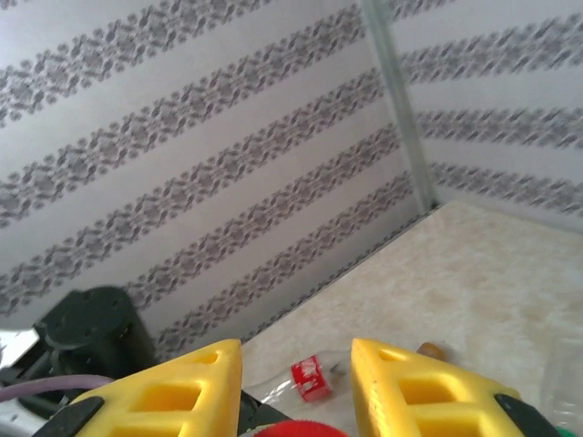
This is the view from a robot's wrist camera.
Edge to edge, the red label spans 44 millimetres.
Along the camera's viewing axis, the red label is 548 millimetres out.
